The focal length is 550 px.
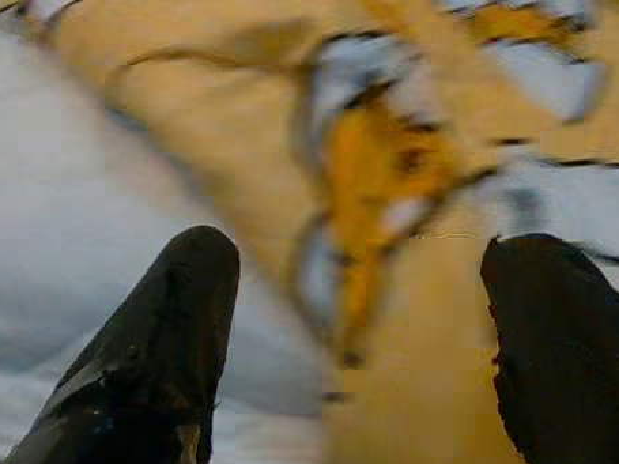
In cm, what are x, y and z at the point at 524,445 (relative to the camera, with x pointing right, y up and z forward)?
(3.3, -3.3, 8.5)

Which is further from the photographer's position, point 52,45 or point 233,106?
point 52,45

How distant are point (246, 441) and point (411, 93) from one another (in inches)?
8.99

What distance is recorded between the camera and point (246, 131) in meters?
0.316

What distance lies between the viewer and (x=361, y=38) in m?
0.329

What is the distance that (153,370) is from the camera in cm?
6.6

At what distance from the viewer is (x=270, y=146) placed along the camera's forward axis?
0.313 m

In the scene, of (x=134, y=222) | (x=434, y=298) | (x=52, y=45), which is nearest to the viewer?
(x=434, y=298)

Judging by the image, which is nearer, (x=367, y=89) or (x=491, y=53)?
(x=367, y=89)

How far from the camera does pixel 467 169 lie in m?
0.301

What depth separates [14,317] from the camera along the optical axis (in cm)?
34.1

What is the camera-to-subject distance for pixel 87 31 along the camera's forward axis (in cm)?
40.0

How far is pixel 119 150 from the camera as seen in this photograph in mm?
370

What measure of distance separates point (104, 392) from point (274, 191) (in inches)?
9.88

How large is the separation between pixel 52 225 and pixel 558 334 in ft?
1.091

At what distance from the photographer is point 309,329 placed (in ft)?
1.019

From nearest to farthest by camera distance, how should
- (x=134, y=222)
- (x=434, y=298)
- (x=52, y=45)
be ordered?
(x=434, y=298) < (x=134, y=222) < (x=52, y=45)

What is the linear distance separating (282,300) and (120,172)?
14.0 centimetres

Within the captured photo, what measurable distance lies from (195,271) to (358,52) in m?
0.264

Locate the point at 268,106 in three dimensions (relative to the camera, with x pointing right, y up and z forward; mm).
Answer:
(-24, 74, 322)

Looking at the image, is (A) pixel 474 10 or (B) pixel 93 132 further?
(A) pixel 474 10

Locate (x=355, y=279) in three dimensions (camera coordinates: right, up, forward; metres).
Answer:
(0.024, -0.025, 0.290)

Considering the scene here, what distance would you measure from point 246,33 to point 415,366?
0.214 meters
